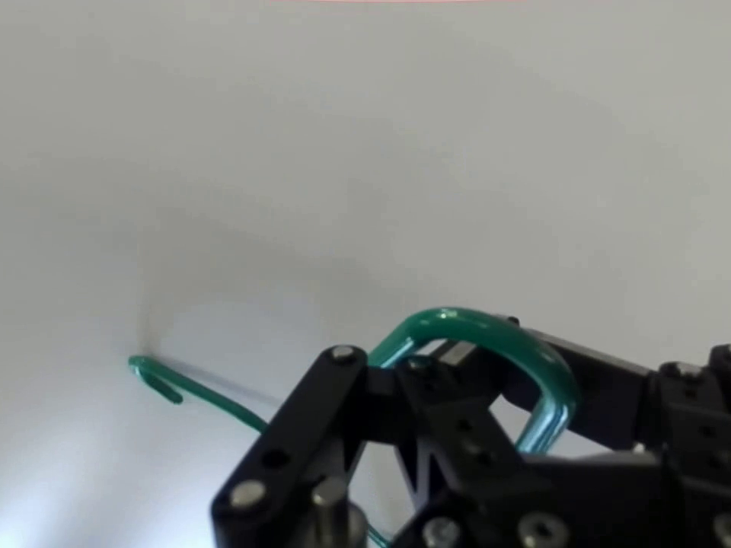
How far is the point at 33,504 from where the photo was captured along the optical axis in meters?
0.524

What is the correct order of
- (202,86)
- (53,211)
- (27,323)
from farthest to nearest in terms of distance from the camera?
(27,323) → (53,211) → (202,86)

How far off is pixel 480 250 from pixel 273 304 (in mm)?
122

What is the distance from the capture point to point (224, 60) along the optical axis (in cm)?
22.4

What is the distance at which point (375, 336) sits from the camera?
0.301 metres

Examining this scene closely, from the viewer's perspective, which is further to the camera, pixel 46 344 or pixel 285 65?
pixel 46 344

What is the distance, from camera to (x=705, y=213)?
0.723 feet

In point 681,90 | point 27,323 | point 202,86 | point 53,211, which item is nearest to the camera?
point 681,90

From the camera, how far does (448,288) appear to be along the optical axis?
0.271m

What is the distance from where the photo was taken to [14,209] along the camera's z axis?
29.7 cm

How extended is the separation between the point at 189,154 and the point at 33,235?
12.1 centimetres

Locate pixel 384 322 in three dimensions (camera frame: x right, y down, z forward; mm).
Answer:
(11, 27, 293)

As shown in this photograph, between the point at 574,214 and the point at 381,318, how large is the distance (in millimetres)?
117

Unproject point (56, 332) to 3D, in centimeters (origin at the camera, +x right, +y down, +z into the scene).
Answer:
(-20.1, 3.8, 35.5)

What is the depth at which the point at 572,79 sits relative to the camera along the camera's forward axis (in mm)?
200

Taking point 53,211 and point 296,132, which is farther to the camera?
point 53,211

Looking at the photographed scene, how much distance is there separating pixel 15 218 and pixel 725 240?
0.363 meters

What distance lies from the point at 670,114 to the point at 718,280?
9.0cm

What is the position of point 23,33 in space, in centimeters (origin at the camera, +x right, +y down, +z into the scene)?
(-14.7, -10.4, 23.5)

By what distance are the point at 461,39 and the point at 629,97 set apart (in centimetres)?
7.0

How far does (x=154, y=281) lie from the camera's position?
0.310 meters

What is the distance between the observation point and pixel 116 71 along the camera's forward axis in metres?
0.237

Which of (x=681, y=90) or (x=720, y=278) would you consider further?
(x=720, y=278)
